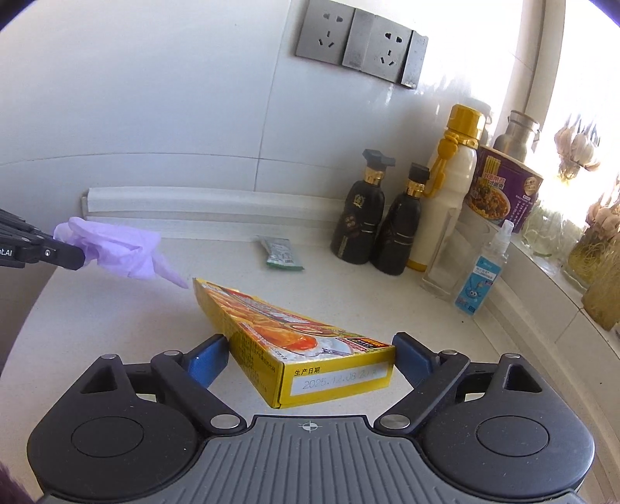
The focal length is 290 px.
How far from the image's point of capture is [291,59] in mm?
287

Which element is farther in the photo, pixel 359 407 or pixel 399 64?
pixel 399 64

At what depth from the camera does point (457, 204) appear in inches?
14.13

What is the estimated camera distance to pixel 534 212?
0.332m

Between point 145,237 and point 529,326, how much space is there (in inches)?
16.80

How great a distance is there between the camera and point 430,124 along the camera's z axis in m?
0.371

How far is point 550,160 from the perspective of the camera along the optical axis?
29.3 cm

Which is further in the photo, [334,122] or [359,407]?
[334,122]

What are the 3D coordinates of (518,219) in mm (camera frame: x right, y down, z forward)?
(308, -75, 351)

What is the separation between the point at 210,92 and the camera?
0.290 meters

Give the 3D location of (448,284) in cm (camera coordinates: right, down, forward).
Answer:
(18.8, 2.2, 37.2)

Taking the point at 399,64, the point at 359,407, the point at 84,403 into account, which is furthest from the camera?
the point at 399,64

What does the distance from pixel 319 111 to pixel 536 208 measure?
34.2cm

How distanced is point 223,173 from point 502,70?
487 mm

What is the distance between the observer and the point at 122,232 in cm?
20.1

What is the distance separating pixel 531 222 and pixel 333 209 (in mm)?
305

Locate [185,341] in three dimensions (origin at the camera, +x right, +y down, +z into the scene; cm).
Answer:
(-11.4, 6.5, 23.5)

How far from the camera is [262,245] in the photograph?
0.390 m

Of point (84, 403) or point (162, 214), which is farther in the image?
point (162, 214)

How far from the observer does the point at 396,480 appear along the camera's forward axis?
40 millimetres

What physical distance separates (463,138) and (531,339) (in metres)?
0.270

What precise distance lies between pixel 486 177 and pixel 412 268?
0.599 ft

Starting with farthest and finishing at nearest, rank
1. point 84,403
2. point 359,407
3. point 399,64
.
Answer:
point 399,64
point 359,407
point 84,403
